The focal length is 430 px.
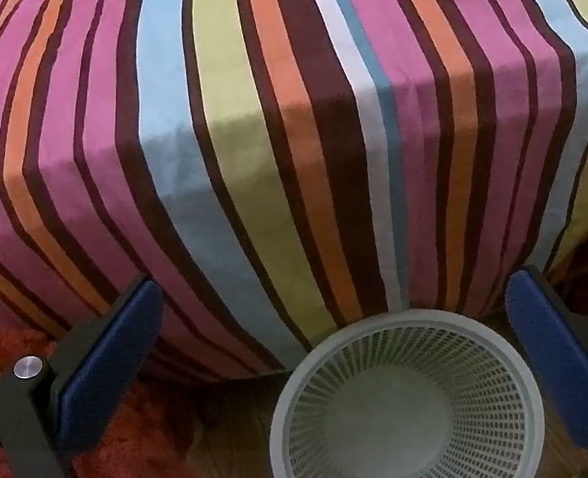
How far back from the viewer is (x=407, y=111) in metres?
0.21

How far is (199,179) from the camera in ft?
0.72

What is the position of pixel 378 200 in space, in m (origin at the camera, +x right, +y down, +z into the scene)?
(0.051, -0.023, 0.253)

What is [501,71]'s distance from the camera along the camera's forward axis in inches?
8.18

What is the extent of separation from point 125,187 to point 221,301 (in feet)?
0.38

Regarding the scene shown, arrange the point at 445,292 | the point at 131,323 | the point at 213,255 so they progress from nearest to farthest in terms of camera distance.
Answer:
the point at 131,323 < the point at 213,255 < the point at 445,292

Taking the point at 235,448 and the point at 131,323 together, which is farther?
the point at 235,448

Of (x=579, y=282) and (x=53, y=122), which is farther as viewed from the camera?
(x=579, y=282)

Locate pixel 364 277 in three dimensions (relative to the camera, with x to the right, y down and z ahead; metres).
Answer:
(0.051, 0.029, 0.311)

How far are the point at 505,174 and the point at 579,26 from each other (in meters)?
0.12

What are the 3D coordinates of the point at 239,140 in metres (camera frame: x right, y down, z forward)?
(-0.028, -0.049, 0.213)

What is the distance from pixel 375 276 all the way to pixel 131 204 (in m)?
0.18

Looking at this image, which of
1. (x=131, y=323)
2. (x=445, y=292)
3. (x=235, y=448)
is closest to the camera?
(x=131, y=323)

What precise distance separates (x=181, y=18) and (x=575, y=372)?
10.71 inches

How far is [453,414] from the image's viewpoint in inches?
19.98

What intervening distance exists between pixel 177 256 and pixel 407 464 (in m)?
0.44

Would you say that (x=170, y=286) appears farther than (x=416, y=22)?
Yes

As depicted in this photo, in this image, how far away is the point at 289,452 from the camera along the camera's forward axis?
0.36 metres

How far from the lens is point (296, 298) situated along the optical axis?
1.039ft

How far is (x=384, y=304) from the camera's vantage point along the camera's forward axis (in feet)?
1.15

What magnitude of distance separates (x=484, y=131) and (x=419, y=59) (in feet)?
0.19

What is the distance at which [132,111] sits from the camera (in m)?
0.21

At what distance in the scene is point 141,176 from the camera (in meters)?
0.22
